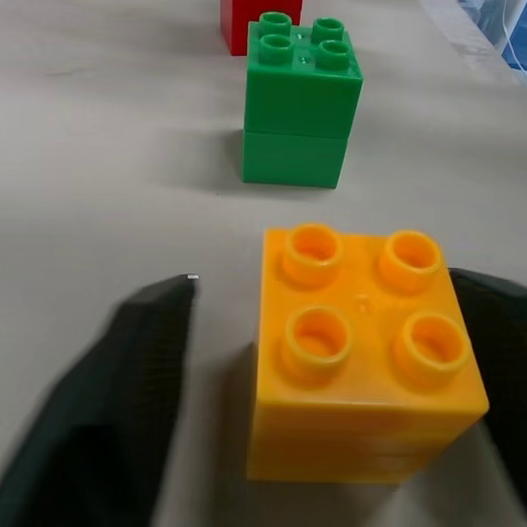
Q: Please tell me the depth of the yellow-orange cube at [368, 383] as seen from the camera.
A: The depth is 6.5 centimetres.
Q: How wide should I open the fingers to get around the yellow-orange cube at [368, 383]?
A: Somewhere near 3.6 centimetres.
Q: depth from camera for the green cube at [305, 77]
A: Its depth is about 11.2 centimetres.
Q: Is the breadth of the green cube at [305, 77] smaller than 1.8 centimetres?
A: no
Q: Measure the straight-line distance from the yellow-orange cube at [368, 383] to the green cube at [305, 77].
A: 8.2 centimetres
